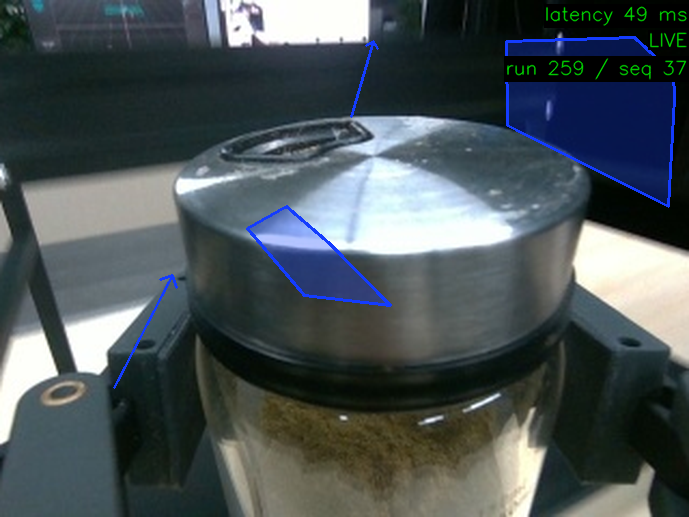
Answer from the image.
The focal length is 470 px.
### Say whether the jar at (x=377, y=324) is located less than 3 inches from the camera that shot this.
Yes

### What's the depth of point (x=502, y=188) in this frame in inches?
2.6 inches

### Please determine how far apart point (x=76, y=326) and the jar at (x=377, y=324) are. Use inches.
16.0 inches

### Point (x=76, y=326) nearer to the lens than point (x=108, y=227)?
Yes

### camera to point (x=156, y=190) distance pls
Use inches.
56.3 inches

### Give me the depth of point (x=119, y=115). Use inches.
8.1 inches

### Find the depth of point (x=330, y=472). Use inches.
2.6 inches

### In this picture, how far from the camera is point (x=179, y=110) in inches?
8.6 inches

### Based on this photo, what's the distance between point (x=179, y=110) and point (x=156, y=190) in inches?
52.0 inches

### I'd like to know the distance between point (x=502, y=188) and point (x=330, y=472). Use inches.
1.8 inches

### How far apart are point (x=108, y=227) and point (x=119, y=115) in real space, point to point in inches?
53.4 inches

